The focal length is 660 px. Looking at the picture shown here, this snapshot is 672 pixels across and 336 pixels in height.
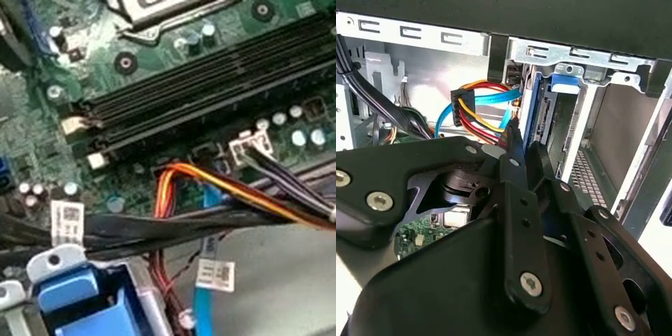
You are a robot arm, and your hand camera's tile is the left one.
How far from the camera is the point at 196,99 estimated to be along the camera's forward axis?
341 millimetres

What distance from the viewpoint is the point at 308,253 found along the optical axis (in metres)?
0.345

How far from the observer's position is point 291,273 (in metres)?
0.344

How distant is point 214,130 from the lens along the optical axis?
33.4 centimetres

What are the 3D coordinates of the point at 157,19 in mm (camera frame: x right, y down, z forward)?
(-4, -74, 348)

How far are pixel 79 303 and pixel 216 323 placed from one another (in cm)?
16.1

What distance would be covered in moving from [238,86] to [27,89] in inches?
4.17

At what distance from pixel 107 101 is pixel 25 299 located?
16.3 cm

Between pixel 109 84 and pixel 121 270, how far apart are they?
158 millimetres

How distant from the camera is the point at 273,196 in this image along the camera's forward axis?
0.290 metres

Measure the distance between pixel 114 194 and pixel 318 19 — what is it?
5.31 inches

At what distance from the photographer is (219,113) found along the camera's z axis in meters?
0.317

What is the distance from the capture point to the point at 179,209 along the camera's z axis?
0.330 meters

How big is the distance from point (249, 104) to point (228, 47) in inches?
1.37

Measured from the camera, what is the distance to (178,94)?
33.5cm

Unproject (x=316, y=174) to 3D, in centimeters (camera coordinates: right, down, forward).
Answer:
(7.8, 0.4, 34.5)

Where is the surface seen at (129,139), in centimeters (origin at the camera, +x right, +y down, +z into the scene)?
(-1.8, -1.3, 32.3)

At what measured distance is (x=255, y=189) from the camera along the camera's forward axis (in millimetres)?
280
